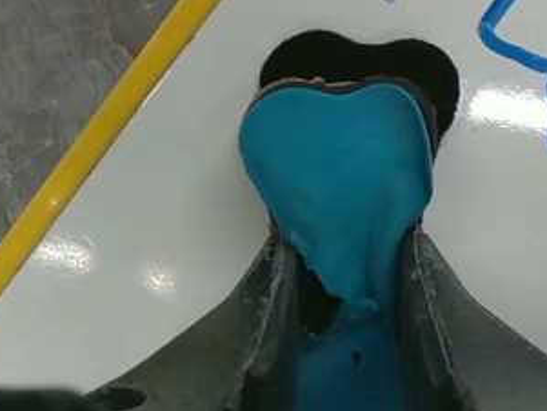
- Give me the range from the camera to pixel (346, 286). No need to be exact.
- Close to 13 centimeters.
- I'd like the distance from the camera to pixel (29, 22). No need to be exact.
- Close to 27 centimeters.
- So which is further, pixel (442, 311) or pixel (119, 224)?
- Pixel (119, 224), by depth.
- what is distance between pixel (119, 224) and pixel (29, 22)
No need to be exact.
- approx 15 centimeters
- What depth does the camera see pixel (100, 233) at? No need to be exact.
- The camera is 15 centimeters from pixel (100, 233).
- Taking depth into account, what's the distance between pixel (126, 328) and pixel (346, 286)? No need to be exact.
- Best guess: 5 centimeters.
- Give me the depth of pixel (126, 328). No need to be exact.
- I'd estimate 16 centimeters.
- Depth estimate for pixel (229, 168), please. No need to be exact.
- It's 15 centimeters away.
